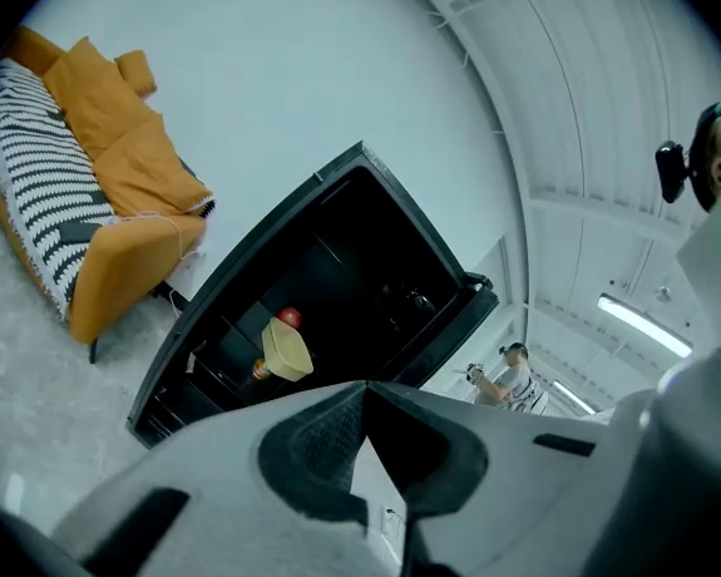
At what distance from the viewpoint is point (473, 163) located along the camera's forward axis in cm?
122.9

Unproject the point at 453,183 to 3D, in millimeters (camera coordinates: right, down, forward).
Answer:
(691, -789, 1230)

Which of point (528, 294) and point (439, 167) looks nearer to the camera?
point (439, 167)

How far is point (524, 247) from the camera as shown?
196.3cm

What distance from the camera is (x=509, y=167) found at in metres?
1.39

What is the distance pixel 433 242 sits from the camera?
13.21 inches

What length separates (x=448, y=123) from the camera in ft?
3.38

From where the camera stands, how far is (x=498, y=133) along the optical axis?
3.927 feet

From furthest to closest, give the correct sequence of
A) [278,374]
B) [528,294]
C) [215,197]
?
[528,294] → [215,197] → [278,374]

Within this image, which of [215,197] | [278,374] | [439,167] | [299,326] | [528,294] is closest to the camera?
[278,374]

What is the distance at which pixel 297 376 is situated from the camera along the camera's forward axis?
395 mm

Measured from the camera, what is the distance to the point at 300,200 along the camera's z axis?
11.36 inches

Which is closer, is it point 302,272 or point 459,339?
point 459,339

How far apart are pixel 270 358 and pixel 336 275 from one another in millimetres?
327

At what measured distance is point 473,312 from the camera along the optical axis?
12.34 inches

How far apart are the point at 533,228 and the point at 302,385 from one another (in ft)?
8.51

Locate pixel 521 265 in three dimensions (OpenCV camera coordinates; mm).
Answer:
(2154, -319, 2080)

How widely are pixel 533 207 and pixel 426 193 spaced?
141.5 centimetres

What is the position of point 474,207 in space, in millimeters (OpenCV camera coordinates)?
(968, -694, 1397)

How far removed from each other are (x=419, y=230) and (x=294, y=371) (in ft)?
1.27

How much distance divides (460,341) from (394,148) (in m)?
1.16

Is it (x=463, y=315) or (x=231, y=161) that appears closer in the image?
(x=463, y=315)

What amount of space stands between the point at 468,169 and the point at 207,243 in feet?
6.00
